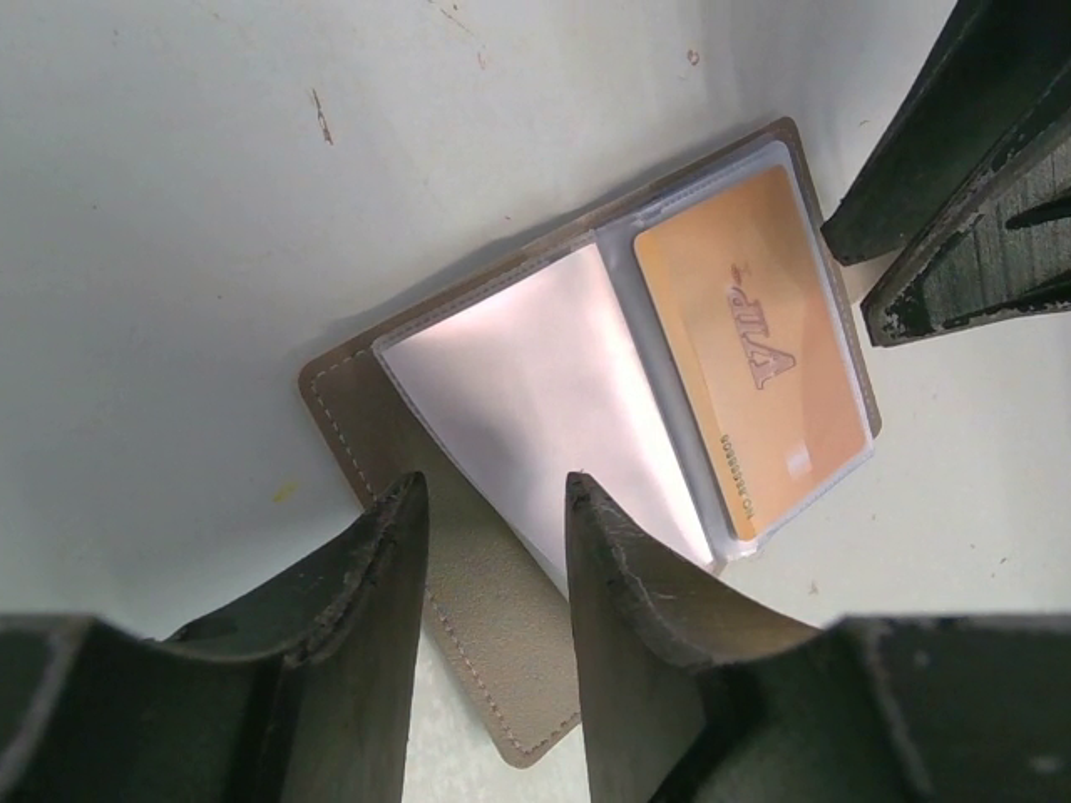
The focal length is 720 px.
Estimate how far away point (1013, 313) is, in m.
0.16
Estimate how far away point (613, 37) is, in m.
0.18
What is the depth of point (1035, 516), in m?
0.30
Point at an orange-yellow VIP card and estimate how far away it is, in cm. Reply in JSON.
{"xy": [732, 268], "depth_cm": 18.1}
